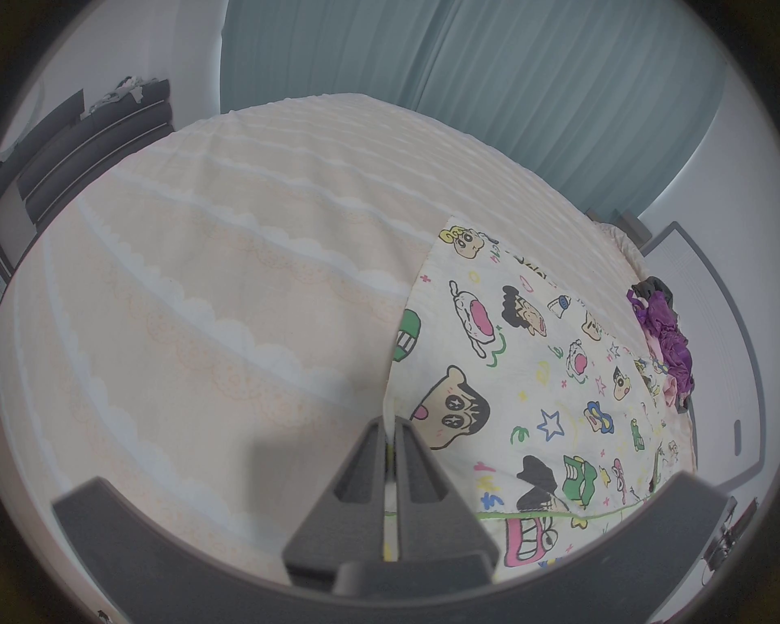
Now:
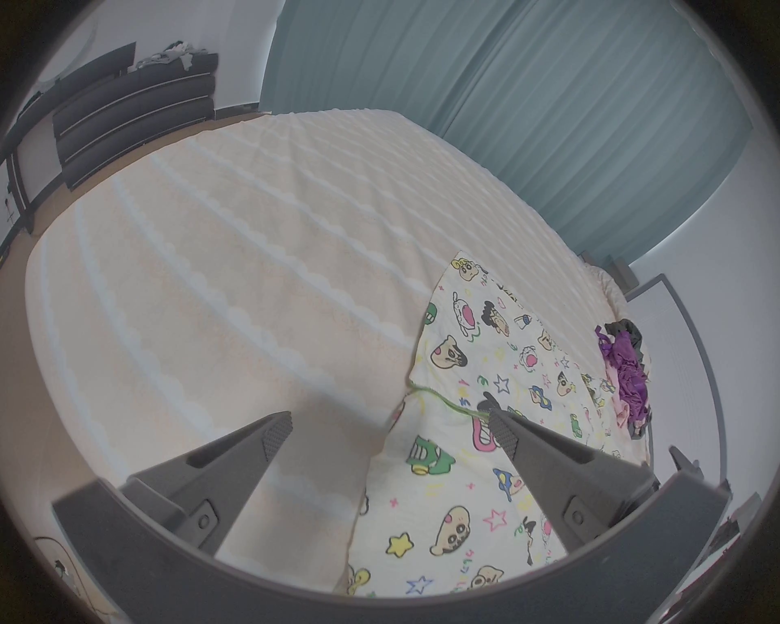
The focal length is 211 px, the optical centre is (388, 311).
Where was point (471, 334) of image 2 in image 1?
[491, 351]
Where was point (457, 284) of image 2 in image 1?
[454, 267]
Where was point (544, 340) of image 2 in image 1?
[590, 327]
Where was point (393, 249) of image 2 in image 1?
[336, 229]
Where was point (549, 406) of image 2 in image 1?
[610, 428]
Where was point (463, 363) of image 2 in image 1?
[482, 417]
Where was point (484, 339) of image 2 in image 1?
[514, 354]
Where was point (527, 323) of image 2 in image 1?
[565, 307]
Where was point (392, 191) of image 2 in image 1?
[343, 158]
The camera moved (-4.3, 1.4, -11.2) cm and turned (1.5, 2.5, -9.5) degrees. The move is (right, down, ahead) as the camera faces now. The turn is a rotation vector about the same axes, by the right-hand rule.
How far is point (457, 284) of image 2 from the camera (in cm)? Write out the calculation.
Match in image 1: (454, 267)
Lens distortion: small
With the camera's turn undone = (454, 267) rotated by (-1.5, -2.5, 9.5) degrees = (450, 284)
Disparity in x = 450 - 457 = -7 px, too small to triangulate
Depth by eye ≈ 28.7 cm
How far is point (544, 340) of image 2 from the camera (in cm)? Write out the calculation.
Match in image 1: (590, 327)
Lens distortion: too large to triangulate
Depth by eye ≈ 31.4 cm
